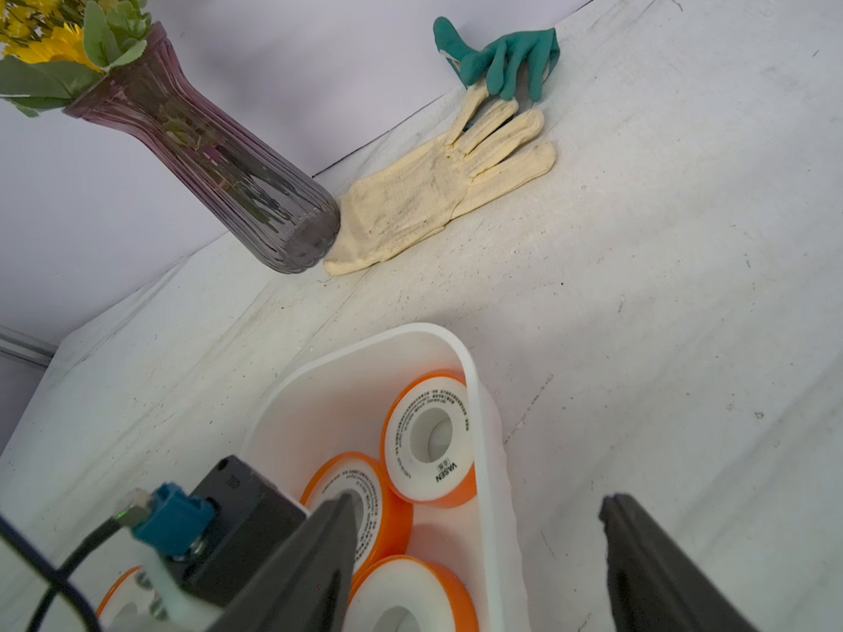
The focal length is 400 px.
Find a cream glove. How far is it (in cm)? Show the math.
Location: (398, 206)
Opposite edges: (341, 220), (540, 111)
Size in pixels = √((540 − 341)² + (220 − 111)²) = 227 px
True size ≈ 23.3 cm
Distance = focal length × true size ÷ size in pixels = 400 × 23.3 ÷ 227 = 41.1 cm
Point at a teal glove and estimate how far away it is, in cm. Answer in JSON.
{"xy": [532, 46], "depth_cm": 39.1}
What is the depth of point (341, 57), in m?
0.451
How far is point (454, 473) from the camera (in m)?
0.223
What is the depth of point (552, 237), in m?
0.311
